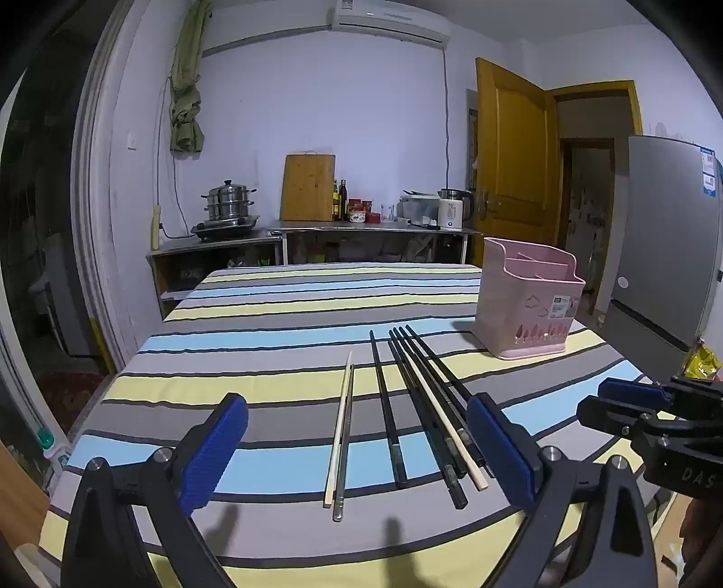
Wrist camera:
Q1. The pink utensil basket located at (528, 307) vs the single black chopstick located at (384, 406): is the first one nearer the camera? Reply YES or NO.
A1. NO

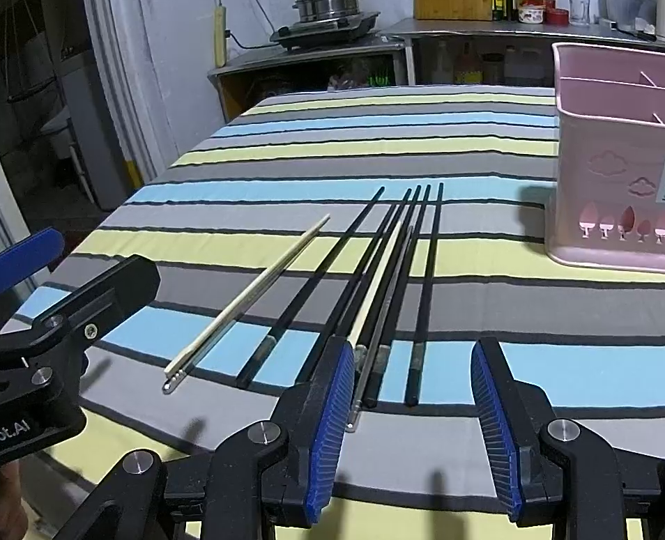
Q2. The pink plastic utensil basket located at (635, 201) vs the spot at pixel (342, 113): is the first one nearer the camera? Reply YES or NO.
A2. YES

